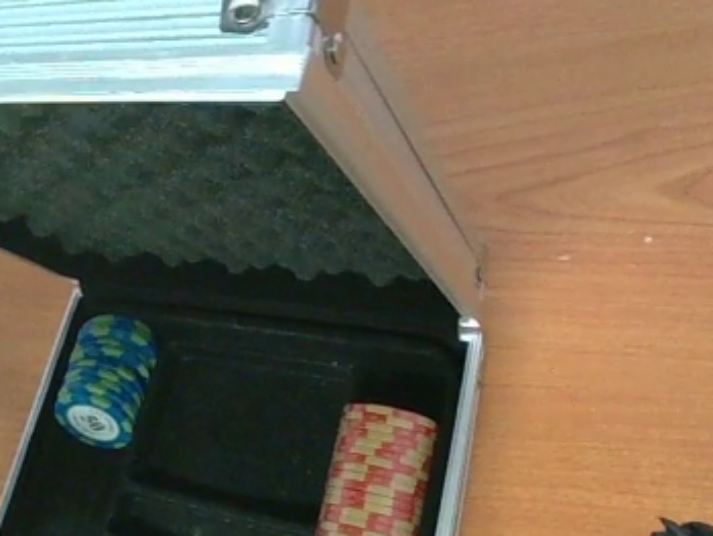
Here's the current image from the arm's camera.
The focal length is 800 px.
How far does the camera sit from pixel (x=449, y=139) (centimetres)? Digits only.
41.6
Check whether the distance from the camera to pixel (x=449, y=474) is below 20cm.
No.
I need to know which is nearer the camera, pixel (x=496, y=260) or pixel (x=27, y=37).
pixel (x=27, y=37)
How far apart, point to point, are pixel (x=27, y=37) and pixel (x=449, y=474) (centimetres)? Digits only.
22.1
